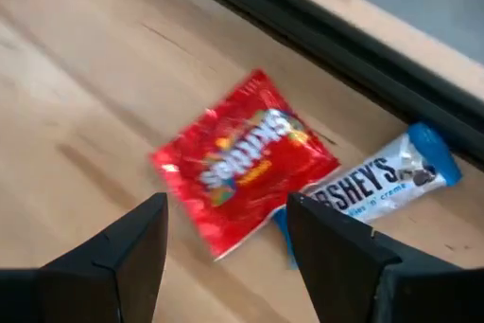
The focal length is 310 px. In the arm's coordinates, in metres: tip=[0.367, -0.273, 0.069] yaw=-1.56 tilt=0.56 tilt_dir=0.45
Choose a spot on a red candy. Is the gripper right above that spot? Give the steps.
Red candy: pixel (246, 162)
Spot straight below the gripper: (250, 202)
Error right in the picture: about -0.003 m
Error up in the picture: about 0.022 m
Picture right, in the arm's axes = (cos(yaw), sin(yaw)) = (cos(-1.56), sin(-1.56)) = (0.011, -1.000)
Picture up, in the arm's axes = (-sin(yaw), cos(yaw)) = (1.000, 0.011)
Move = error right * picture right + error up * picture up = -0.003 * (0.011, -1.000) + 0.022 * (1.000, 0.011) = (0.022, 0.003) m
Goal = tip + move = (0.367, -0.273) + (0.022, 0.003) = (0.389, -0.270) m
Length of the move = sqrt(0.022^2 + 0.003^2) = 0.022 m
Lined up (within 0.02 m)? 0.022 >= 0.02, so no
